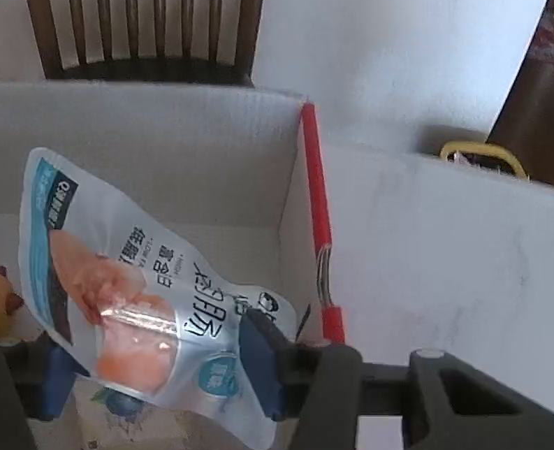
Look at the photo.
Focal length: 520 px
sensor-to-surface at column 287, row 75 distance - 1097 millimetres.
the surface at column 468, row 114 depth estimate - 1166 millimetres.
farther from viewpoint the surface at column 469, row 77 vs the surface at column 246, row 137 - The surface at column 469, row 77.
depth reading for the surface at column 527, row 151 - 1686 millimetres.
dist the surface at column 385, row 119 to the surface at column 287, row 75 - 260 millimetres.
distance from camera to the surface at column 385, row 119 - 1188 millimetres.
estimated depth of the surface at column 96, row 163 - 287 millimetres.
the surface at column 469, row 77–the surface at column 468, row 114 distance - 103 millimetres.
